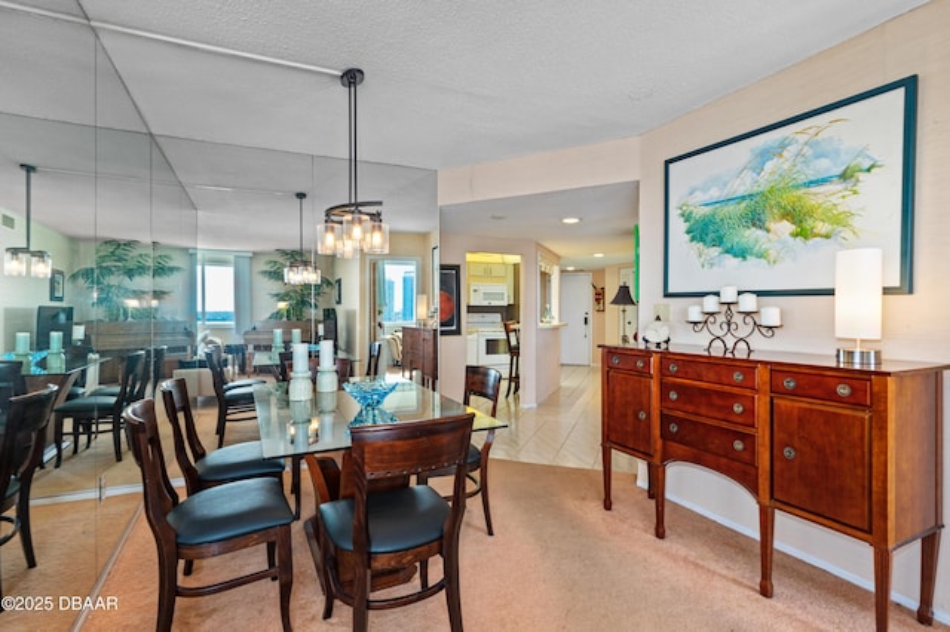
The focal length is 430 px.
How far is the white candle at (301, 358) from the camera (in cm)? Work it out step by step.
Edges: (300, 343), (301, 373)
True span: about 18.2 cm
Span in pixels = sqrt((301 - 300)^2 + (373 - 343)^2) = 30 px
Depth = focal length * true span / span in pixels = 430 * 18.2 / 30 = 260.9 cm
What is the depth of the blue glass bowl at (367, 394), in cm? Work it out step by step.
Edges: (343, 387), (399, 383)
True span: about 31.7 cm
Span in pixels = sqrt((399 - 343)^2 + (387 - 383)^2) = 56 px
Depth = focal length * true span / span in pixels = 430 * 31.7 / 56 = 243.4 cm
